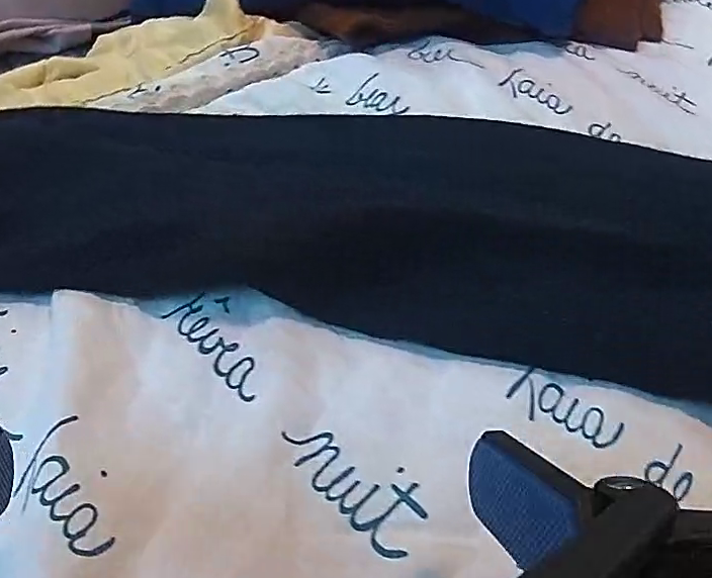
Between pixel (280, 468) and pixel (500, 30), the one that lies farther from the camera is pixel (500, 30).
Pixel (181, 75) has a depth from the camera of 0.342 metres.
Of pixel (147, 149) and pixel (500, 464), the one farther from the camera is pixel (147, 149).
